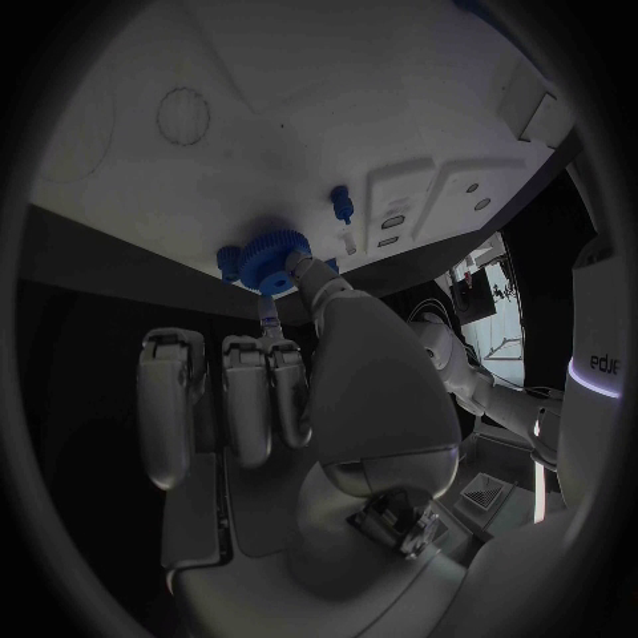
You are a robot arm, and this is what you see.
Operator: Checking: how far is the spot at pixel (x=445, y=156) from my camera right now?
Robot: 0.089 metres from the camera.
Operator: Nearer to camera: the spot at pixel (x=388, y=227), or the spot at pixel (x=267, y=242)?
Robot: The spot at pixel (x=267, y=242), I think.
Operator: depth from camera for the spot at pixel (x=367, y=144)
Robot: Close to 0.082 metres.
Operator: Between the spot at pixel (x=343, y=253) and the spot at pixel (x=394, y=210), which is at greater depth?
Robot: The spot at pixel (x=343, y=253), I'd say.
